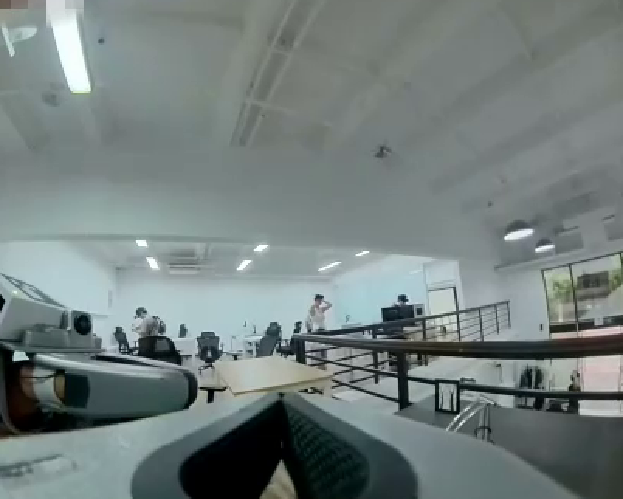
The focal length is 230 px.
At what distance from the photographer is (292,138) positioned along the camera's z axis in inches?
119.22

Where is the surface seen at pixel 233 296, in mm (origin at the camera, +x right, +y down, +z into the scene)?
(-1999, 1201, 5660)

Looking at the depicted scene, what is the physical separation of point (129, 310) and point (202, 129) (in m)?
4.747

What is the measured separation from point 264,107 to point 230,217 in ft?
4.037

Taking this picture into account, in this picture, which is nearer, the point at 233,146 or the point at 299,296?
the point at 233,146

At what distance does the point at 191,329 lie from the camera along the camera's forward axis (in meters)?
5.073

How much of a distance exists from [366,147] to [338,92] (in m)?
1.157

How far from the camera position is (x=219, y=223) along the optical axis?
243.6 cm

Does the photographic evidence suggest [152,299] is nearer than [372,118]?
No

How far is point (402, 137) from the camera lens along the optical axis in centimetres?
325.6

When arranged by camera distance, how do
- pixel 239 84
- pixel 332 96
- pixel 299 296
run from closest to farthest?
pixel 239 84 < pixel 332 96 < pixel 299 296

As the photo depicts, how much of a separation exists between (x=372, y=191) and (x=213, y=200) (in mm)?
2416

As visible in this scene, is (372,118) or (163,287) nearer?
(372,118)

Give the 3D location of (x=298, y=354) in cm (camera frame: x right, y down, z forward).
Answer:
(-13.3, 116.7, 244.2)

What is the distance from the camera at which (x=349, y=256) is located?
5.606 metres

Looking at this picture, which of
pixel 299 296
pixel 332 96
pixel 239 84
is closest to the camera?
pixel 239 84

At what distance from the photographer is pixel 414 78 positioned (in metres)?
2.325

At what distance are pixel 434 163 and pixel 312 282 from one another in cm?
407.5

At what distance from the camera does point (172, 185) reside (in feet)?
7.471

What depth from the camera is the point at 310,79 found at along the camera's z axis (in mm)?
2247

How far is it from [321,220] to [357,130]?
4.529 feet

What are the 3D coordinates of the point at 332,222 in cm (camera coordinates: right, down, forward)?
(28.5, -36.9, 317.4)

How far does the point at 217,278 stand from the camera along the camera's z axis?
562.1 cm
